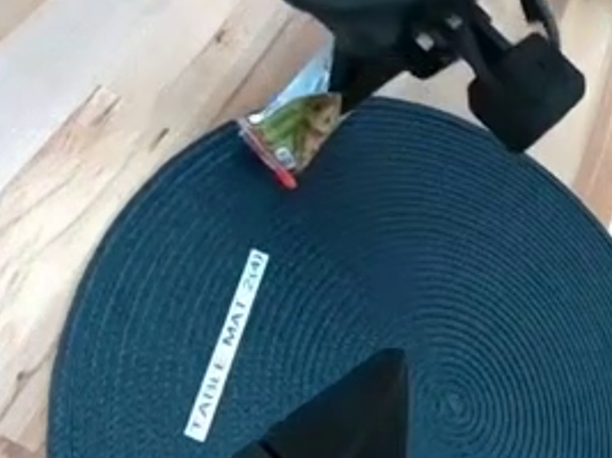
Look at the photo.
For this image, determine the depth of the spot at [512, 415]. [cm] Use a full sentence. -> From the viewpoint of this photo, the spot at [512, 415] is 39.8 centimetres away.
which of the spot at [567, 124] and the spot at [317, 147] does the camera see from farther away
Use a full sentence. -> As for the spot at [567, 124] and the spot at [317, 147], the farther away is the spot at [567, 124].
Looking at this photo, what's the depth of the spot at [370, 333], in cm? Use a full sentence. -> In camera coordinates, the spot at [370, 333] has a depth of 38.8 centimetres.
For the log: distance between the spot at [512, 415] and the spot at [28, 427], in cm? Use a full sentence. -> The actual distance between the spot at [512, 415] and the spot at [28, 427] is close to 23.7 centimetres.
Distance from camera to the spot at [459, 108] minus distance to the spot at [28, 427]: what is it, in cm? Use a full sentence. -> Compared with the spot at [28, 427], the spot at [459, 108] is farther from the lens by 16.9 centimetres.
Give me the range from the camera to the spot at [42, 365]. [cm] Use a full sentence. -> From where the picture was taken, the spot at [42, 365] is about 32.9 centimetres away.
